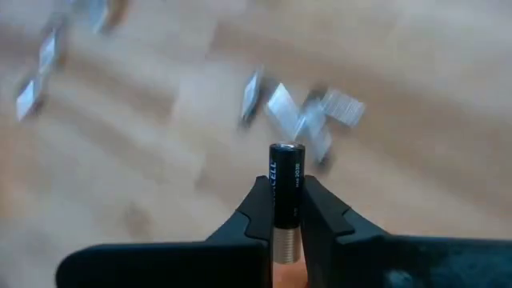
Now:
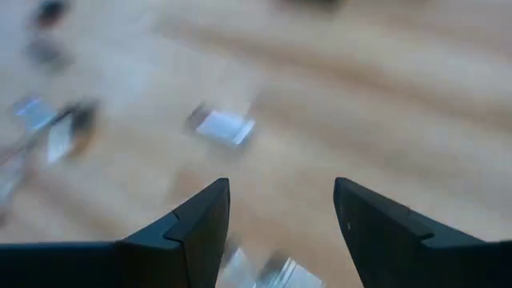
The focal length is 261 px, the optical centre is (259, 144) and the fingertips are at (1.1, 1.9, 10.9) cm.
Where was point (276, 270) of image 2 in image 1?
[318, 97]
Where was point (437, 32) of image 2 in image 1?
out of view
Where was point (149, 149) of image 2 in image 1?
out of view
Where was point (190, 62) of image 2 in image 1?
out of view
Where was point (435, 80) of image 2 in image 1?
out of view
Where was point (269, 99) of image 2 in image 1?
out of view
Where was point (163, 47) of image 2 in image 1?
out of view
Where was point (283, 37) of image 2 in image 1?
out of view
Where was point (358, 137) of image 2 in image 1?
out of view
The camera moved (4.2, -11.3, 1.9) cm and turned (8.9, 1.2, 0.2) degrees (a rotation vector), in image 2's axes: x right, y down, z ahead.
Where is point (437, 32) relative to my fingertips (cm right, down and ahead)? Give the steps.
Same point in image 1: out of view, so can't triangulate
Depth ≈ 15.7 cm
Right of the camera = (x − centre x) × depth ÷ focal length = (437 − 259) × 15.7 ÷ 261 = 10.7 cm
Down from the camera = (y − centre y) × depth ÷ focal length = (32 − 144) × 15.7 ÷ 261 = -6.7 cm
From the fingertips = (right, down, depth) − fingertips = (10.7, -6.7, 15.7) − (1.1, 1.9, 10.9) = (9.6, -8.6, 4.8) cm
Is that point where the fingertips would close? no
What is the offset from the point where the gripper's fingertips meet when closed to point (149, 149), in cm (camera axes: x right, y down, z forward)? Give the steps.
Same point in image 1: out of view, so can't triangulate
Depth ≈ 23.0 cm
Right of the camera = (x − centre x) × depth ÷ focal length = (149 − 259) × 23.0 ÷ 261 = -9.7 cm
Down from the camera = (y − centre y) × depth ÷ focal length = (149 − 144) × 23.0 ÷ 261 = 0.4 cm
From the fingertips = (right, down, depth) − fingertips = (-9.7, 0.4, 23.0) − (1.1, 1.9, 10.9) = (-10.8, -1.5, 12.1) cm
Is that point where the fingertips would close? no
